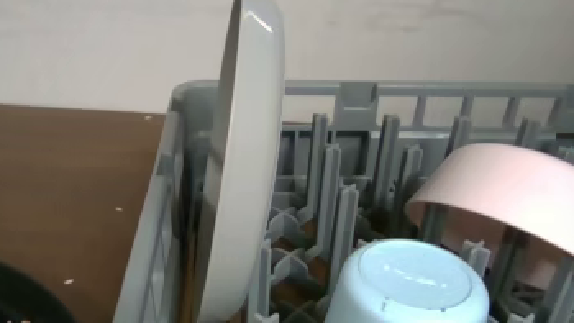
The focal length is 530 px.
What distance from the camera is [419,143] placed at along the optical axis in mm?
482

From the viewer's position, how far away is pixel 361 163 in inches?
19.31

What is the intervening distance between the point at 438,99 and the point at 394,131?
0.093 metres

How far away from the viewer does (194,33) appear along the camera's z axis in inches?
23.89

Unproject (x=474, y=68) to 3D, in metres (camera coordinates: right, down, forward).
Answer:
(0.206, -0.103, 0.616)

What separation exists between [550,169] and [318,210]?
15.4cm

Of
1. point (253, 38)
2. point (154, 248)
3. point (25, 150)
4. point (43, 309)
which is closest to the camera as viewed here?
point (253, 38)

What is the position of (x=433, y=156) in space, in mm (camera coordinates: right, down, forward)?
(128, -4, 485)

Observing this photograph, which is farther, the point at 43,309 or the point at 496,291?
the point at 496,291

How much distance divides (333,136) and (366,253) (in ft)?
0.829

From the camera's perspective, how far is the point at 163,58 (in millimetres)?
620

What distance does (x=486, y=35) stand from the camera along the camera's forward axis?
600 mm

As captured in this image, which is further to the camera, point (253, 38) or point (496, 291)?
point (496, 291)

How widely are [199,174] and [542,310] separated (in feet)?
0.892

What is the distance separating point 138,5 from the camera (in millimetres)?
594

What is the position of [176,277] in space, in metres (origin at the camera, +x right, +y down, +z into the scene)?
(-0.066, 0.069, 0.308)

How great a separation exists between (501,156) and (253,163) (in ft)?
0.570

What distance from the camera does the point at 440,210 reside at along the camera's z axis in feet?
1.067

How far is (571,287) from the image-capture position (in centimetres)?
28.1

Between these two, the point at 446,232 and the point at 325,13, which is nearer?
the point at 446,232

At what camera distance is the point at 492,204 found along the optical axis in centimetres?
27.9

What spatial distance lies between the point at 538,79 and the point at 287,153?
319 mm

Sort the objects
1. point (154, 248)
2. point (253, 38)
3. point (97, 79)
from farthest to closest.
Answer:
point (97, 79) → point (154, 248) → point (253, 38)
